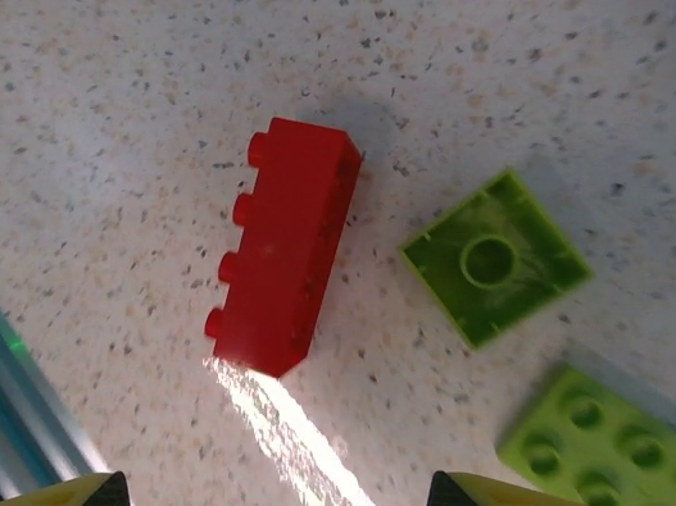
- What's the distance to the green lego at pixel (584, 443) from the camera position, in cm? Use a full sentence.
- In this image, the depth of the green lego at pixel (584, 443) is roughly 12.6cm.
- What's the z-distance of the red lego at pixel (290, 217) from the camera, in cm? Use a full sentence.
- The red lego at pixel (290, 217) appears at a camera distance of 12.3cm.
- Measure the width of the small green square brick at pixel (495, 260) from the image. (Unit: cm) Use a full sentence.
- The breadth of the small green square brick at pixel (495, 260) is about 3.0cm.
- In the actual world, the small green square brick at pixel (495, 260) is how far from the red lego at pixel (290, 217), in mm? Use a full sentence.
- The Euclidean distance from the small green square brick at pixel (495, 260) to the red lego at pixel (290, 217) measures 51mm.
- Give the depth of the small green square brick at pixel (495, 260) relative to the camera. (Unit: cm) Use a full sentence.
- The distance from the camera to the small green square brick at pixel (495, 260) is 12.1cm.
